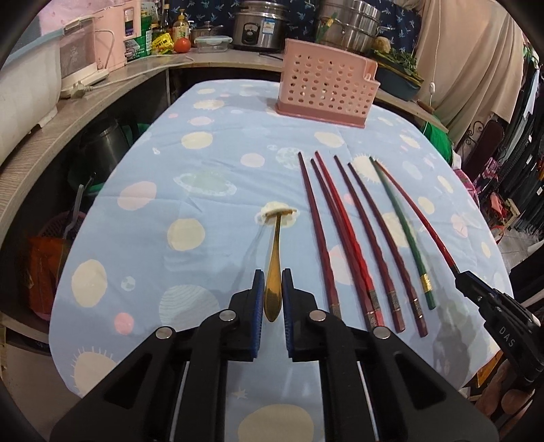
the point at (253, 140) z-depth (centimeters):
28
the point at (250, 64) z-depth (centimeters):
50
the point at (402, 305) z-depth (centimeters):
16
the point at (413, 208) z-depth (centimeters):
24
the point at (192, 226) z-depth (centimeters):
18
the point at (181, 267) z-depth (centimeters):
16
